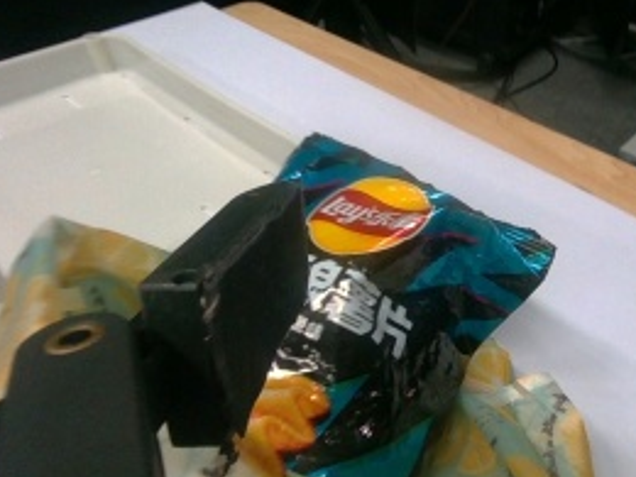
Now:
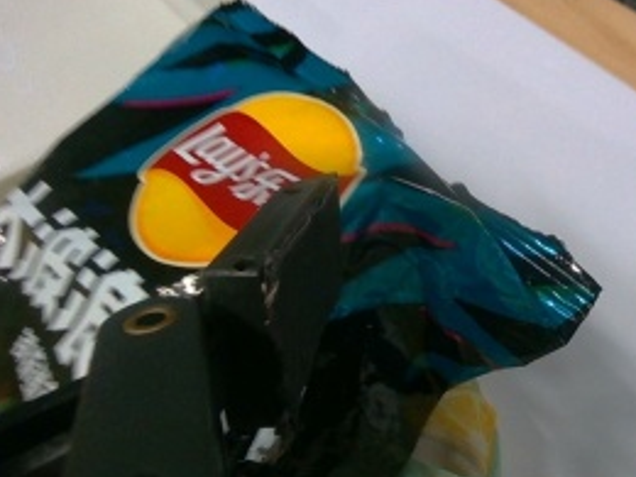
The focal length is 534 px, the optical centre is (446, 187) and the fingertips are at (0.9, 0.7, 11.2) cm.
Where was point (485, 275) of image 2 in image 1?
[498, 254]
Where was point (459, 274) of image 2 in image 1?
[483, 257]
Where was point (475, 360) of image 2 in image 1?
[496, 313]
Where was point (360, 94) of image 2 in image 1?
[412, 176]
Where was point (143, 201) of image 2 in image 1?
[315, 234]
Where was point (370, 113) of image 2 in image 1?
[423, 184]
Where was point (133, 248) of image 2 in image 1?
[322, 251]
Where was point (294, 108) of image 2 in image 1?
[383, 184]
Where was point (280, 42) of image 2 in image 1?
[351, 155]
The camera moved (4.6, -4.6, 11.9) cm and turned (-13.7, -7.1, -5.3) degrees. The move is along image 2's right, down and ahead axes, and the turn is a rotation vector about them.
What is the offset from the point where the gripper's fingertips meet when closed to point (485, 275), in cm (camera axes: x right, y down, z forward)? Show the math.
In image 1: (498, 254)
Lens distortion: small
Corrected for the turn = (498, 254) rotated by (13.7, 7.1, 5.3) degrees = (565, 134)
Shift in y = 134 - 275 = -141 px
Pixels from centre = 134 - 187 = -53 px
Depth = (focal length · move down - pixels from centre · move ahead) / shift = (534 · (-4.6) - (-53) · 11.9) / (-141) = (-2456.4 - (-630.7)) / (-141) = -1825.7 / (-141) = 12.9 cm
Right of the camera = (x - centre x) · depth / focal length = (485 - 446) · 12.9 / 534 = 0.9 cm
Down from the camera = (y - centre y) · depth / focal length = (275 - 187) · 12.9 / 534 = 2.1 cm
From the fingertips = (right, down, depth) - fingertips = (0.9, 2.1, 12.9) - (0.9, 0.7, 11.2) = (0.0, 1.4, 1.7) cm
Between the fingers? no
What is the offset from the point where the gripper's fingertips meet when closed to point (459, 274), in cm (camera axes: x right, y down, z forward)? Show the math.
In image 1: (483, 257)
Lens distortion: small
Corrected for the turn = (483, 257) rotated by (13.7, 7.1, 5.3) degrees = (550, 135)
Shift in y = 135 - 274 = -139 px
Pixels from centre = 135 - 187 = -52 px
Depth = (focal length · move down - pixels from centre · move ahead) / shift = (534 · (-4.6) - (-52) · 11.9) / (-139) = (-2456.4 - (-618.8)) / (-139) = -1837.6 / (-139) = 13.2 cm
Right of the camera = (x - centre x) · depth / focal length = (459 - 446) · 13.2 / 534 = 0.3 cm
Down from the camera = (y - centre y) · depth / focal length = (274 - 187) · 13.2 / 534 = 2.2 cm
From the fingertips = (right, down, depth) - fingertips = (0.3, 2.2, 13.2) - (0.9, 0.7, 11.2) = (-0.6, 1.5, 2.0) cm
Between the fingers? no
